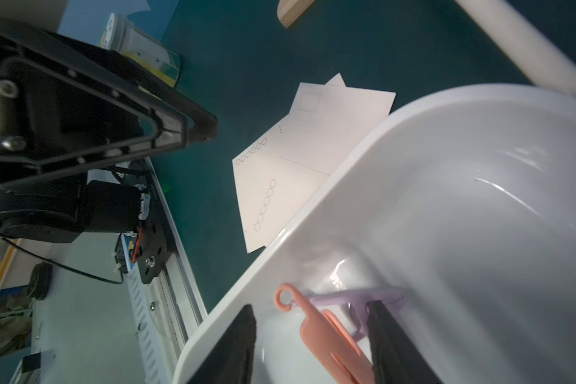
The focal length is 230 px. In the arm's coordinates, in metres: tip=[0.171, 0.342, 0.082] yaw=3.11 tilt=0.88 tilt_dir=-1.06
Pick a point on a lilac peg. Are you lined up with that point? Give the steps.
Lilac peg: at (336, 298)
Spot straight below the gripper: (308, 320)
Error right in the picture ~ -0.012 m, ignoring height (the point only appears right of the landing spot because of the viewpoint)
Error up in the picture ~ 0.001 m
Picture right, in the arm's axes = (cos(yaw), sin(yaw)) = (cos(3.11), sin(3.11)) = (-1.000, 0.032)
Picture up, in the arm's axes = (-sin(yaw), cos(yaw)) = (-0.032, -1.000)
Move = error right * picture right + error up * picture up = -0.012 * (-1.000, 0.032) + 0.001 * (-0.032, -1.000) = (0.012, -0.001) m
Target = tip + move = (0.171, 0.342) + (0.012, -0.001) = (0.183, 0.341) m
Length of the move = sqrt(0.012**2 + (-0.001)**2) = 0.012 m
Lined up (within 0.02 m)? 0.012 < 0.02, so yes
